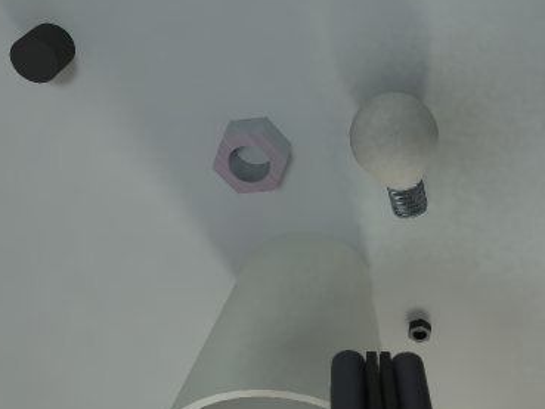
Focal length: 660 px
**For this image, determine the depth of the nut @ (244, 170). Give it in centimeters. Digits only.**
26.5

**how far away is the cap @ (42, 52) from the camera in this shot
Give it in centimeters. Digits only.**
23.9

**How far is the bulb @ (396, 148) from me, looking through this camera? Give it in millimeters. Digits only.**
221

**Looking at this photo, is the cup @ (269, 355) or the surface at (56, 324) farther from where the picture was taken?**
surface at (56, 324)

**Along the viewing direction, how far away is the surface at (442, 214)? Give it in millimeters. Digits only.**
270

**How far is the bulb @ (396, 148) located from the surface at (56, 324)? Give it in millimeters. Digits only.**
205

